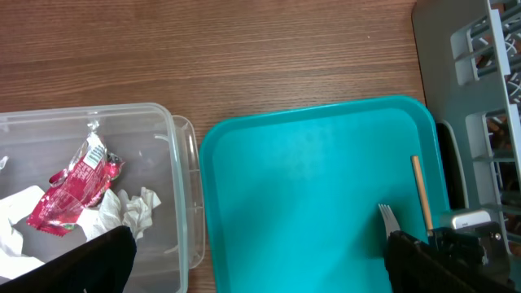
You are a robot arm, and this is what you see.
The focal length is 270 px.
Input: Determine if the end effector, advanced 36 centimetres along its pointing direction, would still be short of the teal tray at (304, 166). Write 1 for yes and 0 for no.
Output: 0
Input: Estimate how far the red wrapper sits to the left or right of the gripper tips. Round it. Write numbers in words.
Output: Left: twenty centimetres.
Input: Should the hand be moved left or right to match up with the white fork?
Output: Right.
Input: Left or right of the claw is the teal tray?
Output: Right.
